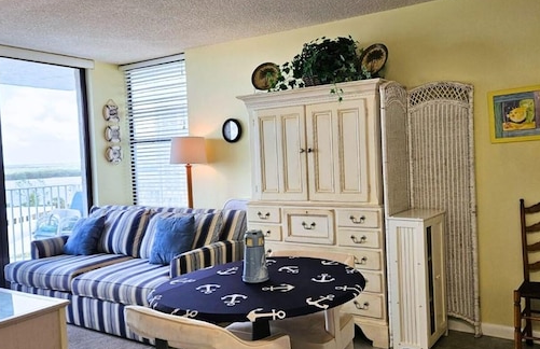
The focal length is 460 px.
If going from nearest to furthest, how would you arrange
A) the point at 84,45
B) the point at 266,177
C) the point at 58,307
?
the point at 58,307 → the point at 266,177 → the point at 84,45

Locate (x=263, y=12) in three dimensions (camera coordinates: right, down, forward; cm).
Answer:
(-5, -122, 349)

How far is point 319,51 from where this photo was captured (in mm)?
3309

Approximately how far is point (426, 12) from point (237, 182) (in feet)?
7.41

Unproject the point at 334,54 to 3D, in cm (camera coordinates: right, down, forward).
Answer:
(46, -86, 330)

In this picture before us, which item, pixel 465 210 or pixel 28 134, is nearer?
pixel 465 210

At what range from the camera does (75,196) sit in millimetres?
5161

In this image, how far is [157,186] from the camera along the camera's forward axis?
525 centimetres

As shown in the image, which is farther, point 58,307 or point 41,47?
point 41,47

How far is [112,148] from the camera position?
5.31 metres

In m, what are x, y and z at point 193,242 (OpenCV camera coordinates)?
(-0.62, 0.56, 3.80)

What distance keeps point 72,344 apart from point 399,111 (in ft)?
9.69

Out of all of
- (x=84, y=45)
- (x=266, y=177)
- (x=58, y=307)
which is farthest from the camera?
(x=84, y=45)

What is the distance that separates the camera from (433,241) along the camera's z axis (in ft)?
10.2

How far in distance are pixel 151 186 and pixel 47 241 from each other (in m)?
1.25

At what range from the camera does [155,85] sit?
520 cm

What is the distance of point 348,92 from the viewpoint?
319 centimetres

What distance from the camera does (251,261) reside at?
2.08m

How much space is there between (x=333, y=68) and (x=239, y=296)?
1976 millimetres

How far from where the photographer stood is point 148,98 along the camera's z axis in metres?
5.27

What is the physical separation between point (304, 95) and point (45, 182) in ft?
10.1

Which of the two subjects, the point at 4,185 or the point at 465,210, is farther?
the point at 4,185

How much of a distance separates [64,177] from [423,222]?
3.86 meters
